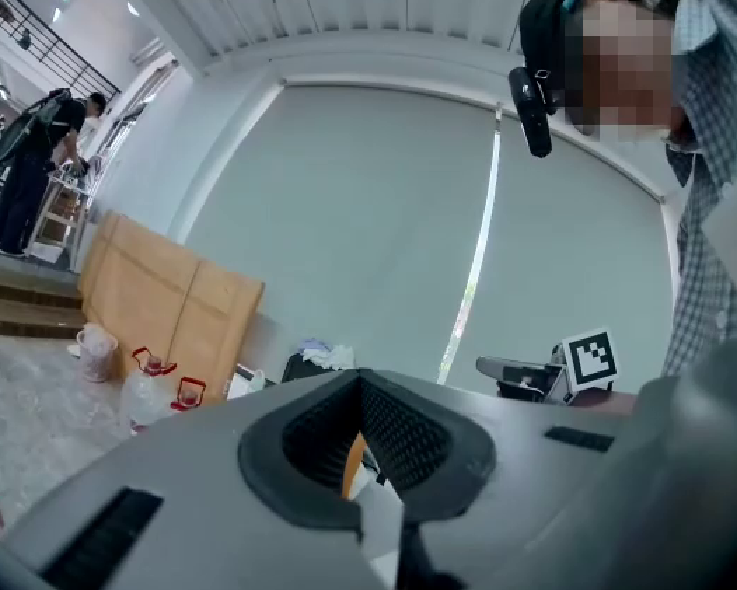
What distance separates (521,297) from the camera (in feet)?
3.185

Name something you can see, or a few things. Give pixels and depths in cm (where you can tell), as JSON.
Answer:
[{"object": "orange cushion", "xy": [352, 464]}, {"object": "person", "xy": [41, 166]}, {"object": "checked shirt", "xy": [706, 264]}, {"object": "square-marker cube", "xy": [590, 359]}, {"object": "wide pale blind", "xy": [363, 208], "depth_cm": 106.2}]

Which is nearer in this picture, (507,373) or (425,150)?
(507,373)

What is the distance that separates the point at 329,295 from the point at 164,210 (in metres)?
1.239

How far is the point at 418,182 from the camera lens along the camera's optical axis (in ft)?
3.422

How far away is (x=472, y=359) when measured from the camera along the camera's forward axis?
99.7cm

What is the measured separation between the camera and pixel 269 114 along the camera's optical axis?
1155 millimetres

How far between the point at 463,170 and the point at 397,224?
514 mm

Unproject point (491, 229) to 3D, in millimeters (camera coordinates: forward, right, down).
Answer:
(1000, 649, -331)

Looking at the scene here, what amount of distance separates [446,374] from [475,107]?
1.665m

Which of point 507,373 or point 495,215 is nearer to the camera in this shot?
point 507,373

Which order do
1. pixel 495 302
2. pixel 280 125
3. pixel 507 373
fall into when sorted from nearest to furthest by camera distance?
pixel 507 373
pixel 495 302
pixel 280 125

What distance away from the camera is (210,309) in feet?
2.722

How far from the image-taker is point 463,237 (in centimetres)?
102.0

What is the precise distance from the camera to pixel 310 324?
105.4 cm

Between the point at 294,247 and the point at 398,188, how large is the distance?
65.0 cm

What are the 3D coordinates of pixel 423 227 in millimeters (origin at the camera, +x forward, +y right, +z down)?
(1037, 288, -341)

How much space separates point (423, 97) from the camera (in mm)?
1055
